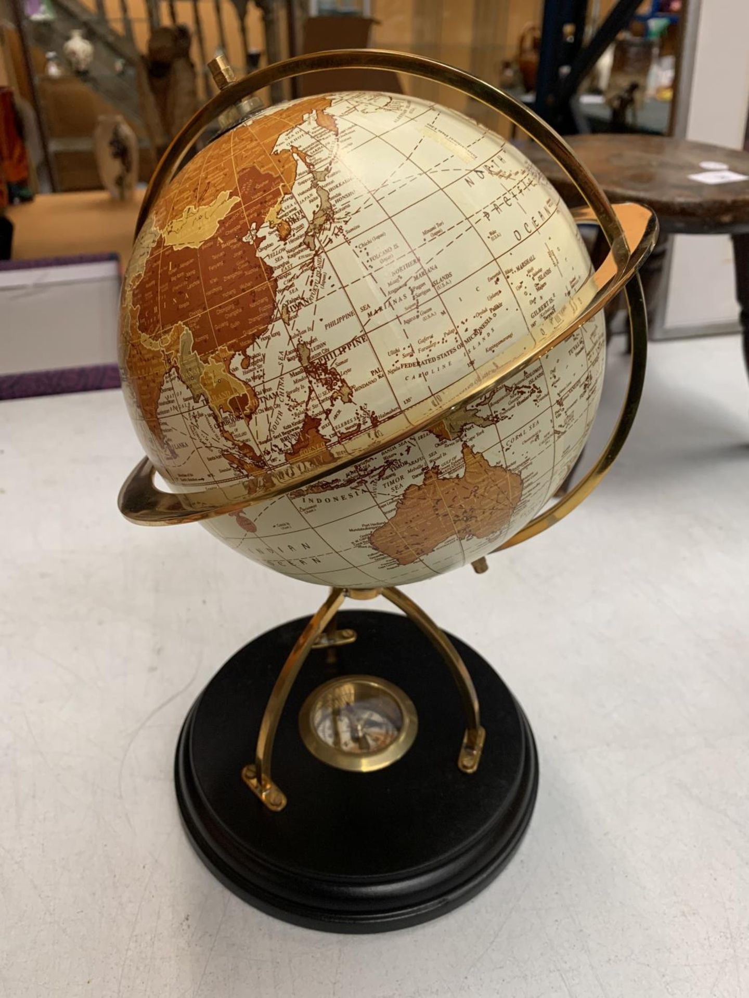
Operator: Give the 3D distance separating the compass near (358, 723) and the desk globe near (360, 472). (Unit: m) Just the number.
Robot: 0.184
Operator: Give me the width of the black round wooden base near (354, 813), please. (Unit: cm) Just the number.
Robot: 15.7
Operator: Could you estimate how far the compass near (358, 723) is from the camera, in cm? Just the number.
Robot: 52.5
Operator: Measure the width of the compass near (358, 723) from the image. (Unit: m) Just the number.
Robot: 0.056
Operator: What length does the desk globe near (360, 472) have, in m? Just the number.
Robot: 0.307
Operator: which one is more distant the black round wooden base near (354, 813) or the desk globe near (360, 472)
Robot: black round wooden base
